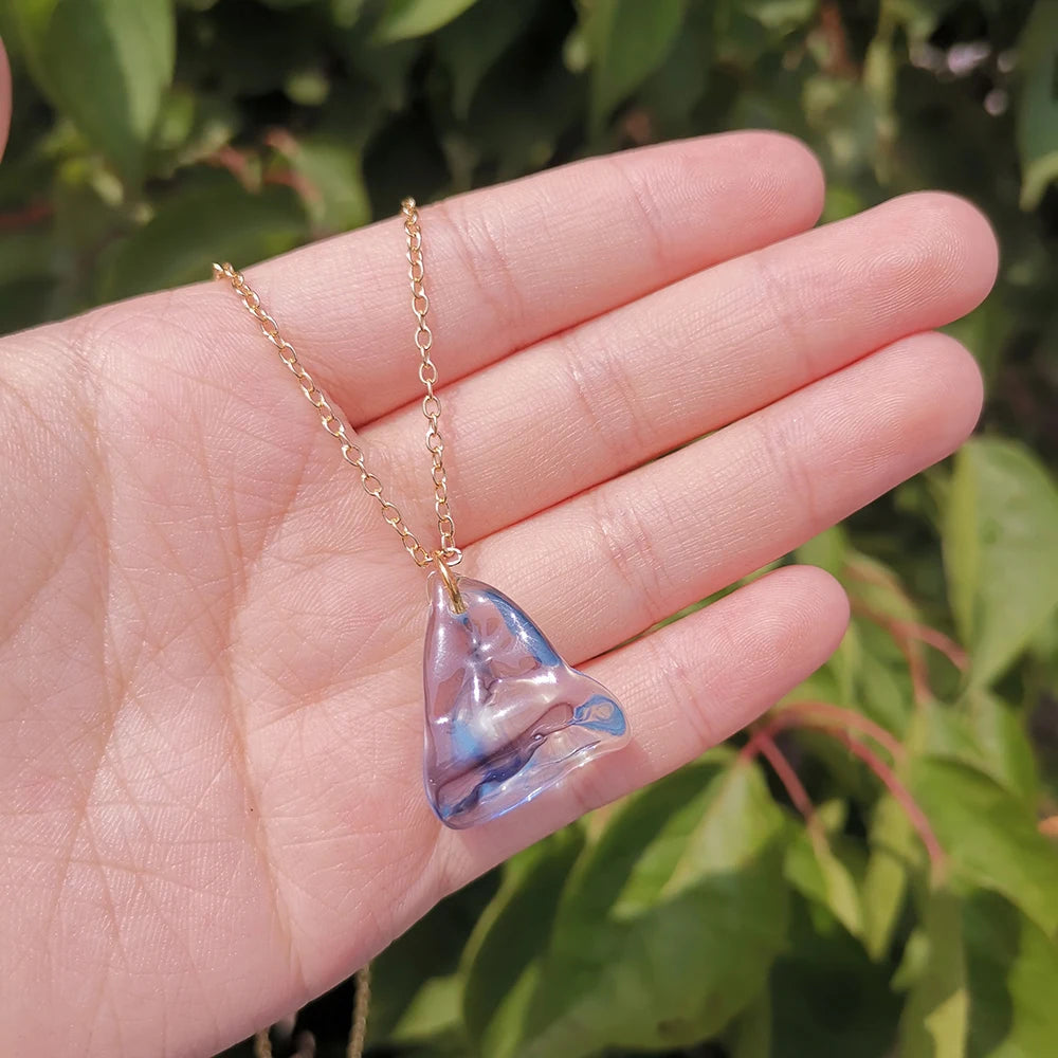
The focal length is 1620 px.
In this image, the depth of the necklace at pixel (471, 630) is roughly 192 millimeters.
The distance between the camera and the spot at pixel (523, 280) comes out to 199 millimeters.
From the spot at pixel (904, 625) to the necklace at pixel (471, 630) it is 63 millimeters.
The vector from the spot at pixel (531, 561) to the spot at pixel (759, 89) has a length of 73 millimeters.
